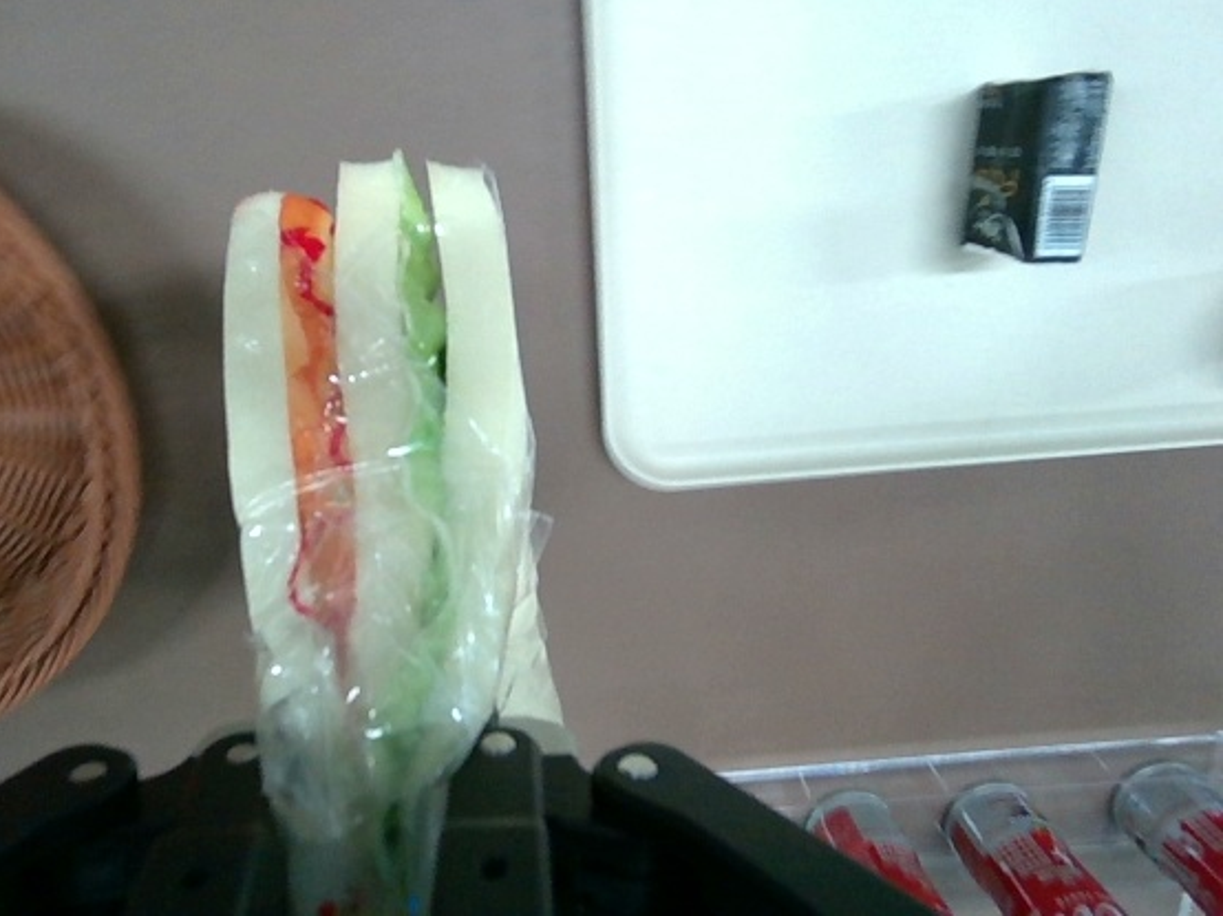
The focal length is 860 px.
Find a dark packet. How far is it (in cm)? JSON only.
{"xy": [1036, 195], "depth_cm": 34.3}
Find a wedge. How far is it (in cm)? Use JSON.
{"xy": [380, 586], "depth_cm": 12.1}
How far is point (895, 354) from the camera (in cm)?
41.5
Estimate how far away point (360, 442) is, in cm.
13.1
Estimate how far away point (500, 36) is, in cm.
36.9
